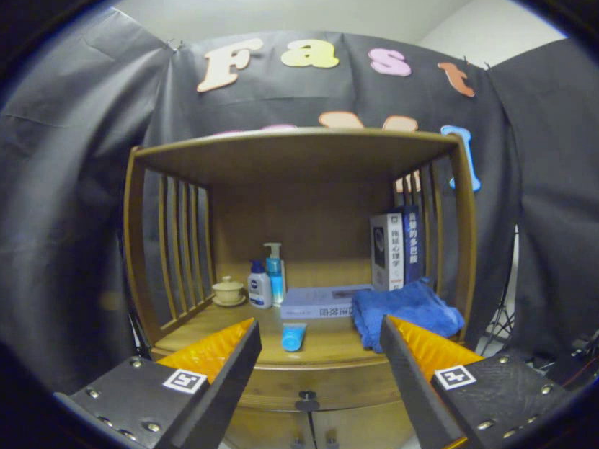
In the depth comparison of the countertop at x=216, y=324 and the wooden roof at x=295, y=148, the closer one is the wooden roof.
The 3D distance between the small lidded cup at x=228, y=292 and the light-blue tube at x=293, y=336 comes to 27.8 cm.
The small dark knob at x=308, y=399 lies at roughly 27.2 cm from the camera.
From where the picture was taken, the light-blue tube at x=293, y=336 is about 34.2 cm away.
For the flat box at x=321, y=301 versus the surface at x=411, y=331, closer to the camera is the surface at x=411, y=331.
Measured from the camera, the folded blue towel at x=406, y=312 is 33.6 cm away.
